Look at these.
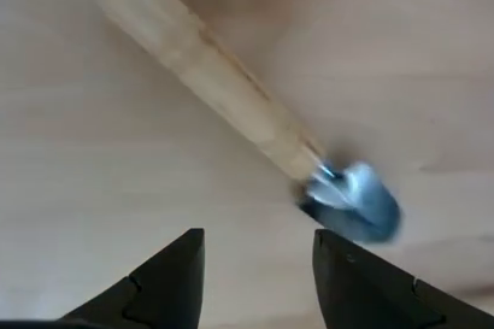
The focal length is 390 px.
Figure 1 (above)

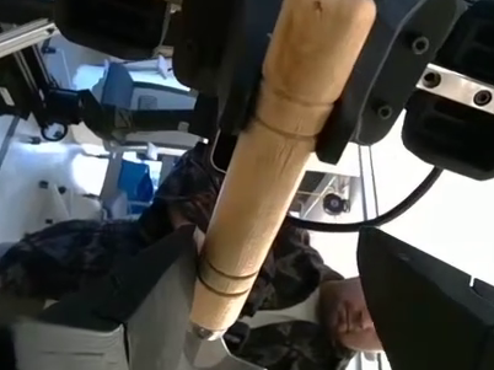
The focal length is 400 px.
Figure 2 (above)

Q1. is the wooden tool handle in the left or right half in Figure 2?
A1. right

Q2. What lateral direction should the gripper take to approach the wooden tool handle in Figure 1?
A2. left

